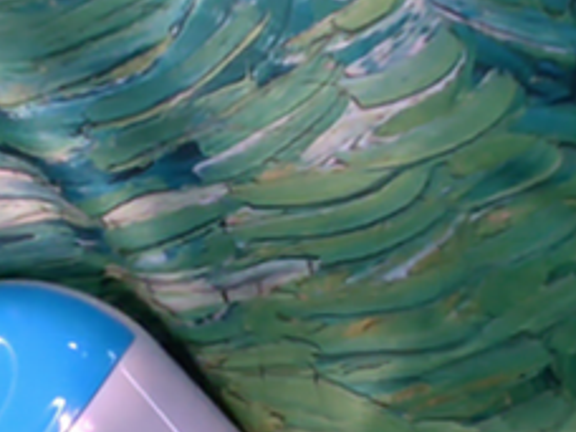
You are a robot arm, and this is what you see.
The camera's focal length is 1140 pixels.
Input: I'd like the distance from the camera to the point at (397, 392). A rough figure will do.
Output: 0.30 m
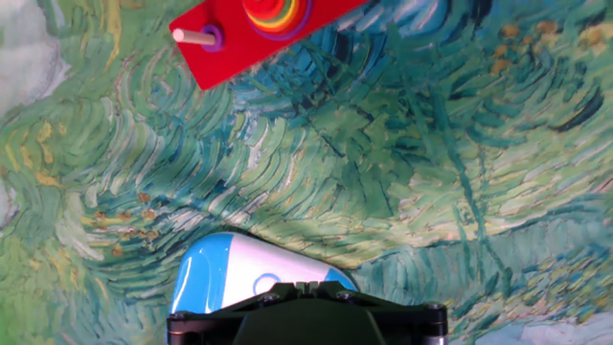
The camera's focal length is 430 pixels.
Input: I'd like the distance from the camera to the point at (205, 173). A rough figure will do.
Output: 0.41 m
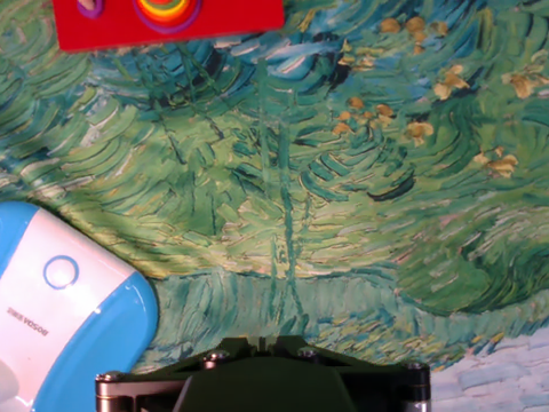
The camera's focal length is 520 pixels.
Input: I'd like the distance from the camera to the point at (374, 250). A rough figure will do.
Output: 0.45 m
